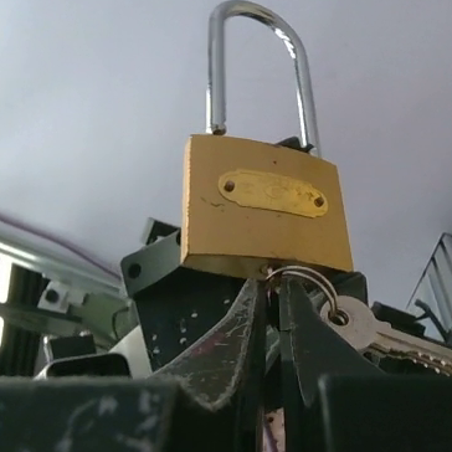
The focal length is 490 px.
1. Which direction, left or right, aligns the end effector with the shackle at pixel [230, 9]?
left
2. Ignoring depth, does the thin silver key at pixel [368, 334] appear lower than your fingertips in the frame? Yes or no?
yes
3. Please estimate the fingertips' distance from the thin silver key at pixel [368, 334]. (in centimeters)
4.6cm
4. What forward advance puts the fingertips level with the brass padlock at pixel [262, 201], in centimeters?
2.4cm
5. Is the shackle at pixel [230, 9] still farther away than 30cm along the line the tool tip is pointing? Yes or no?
no
